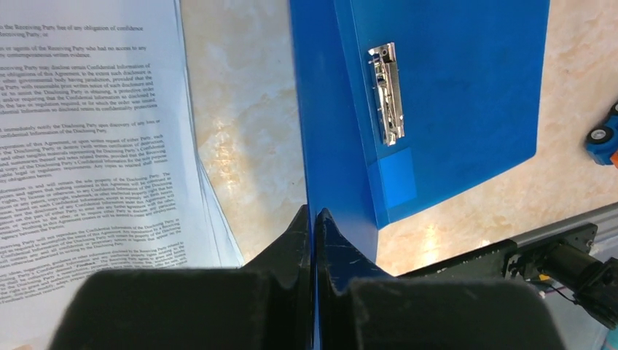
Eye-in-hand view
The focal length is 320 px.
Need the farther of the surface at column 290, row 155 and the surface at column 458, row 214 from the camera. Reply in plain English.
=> The surface at column 458, row 214 sits farther back.
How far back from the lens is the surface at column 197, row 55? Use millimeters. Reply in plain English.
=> That's 256 mm.
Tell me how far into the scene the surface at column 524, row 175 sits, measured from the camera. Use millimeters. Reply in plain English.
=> Maybe 447 mm.
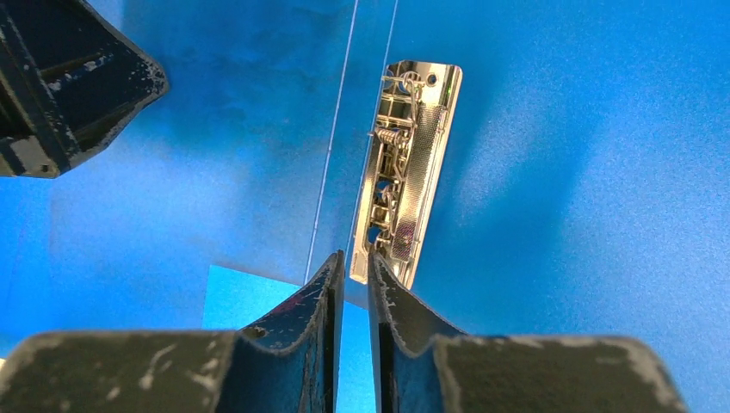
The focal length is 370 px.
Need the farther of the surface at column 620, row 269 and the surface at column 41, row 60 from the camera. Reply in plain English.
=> The surface at column 620, row 269 sits farther back.
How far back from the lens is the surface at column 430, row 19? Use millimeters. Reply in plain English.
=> That's 162 mm.
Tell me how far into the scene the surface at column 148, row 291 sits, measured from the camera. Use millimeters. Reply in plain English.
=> Maybe 210 mm.
